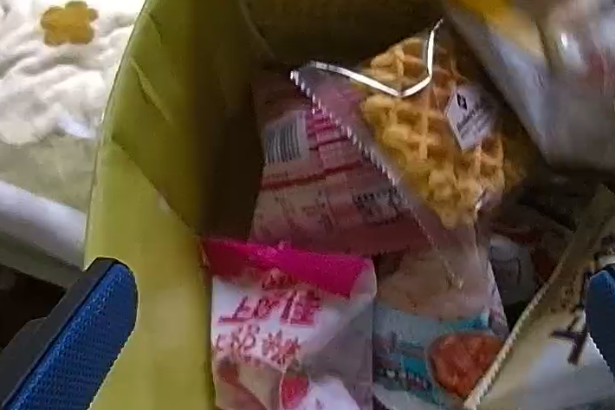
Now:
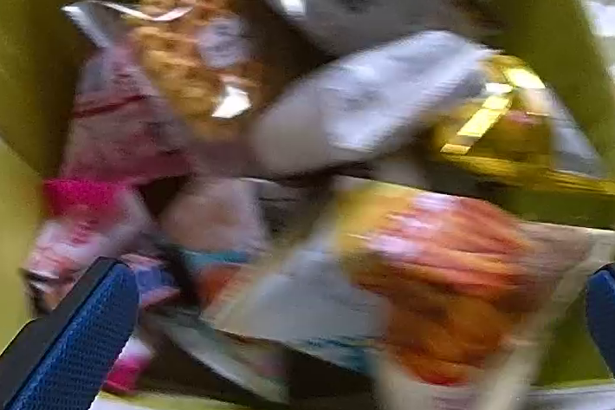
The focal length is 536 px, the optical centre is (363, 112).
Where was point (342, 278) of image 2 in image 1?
out of view
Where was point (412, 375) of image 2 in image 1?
out of view
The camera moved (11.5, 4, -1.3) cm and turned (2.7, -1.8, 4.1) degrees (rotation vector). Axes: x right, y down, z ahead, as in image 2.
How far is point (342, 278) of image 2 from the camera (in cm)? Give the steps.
Match in image 1: out of view, so can't triangulate
Depth ≈ 16.4 cm
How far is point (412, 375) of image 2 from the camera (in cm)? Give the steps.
Match in image 1: out of view, so can't triangulate
Depth ≈ 14.6 cm
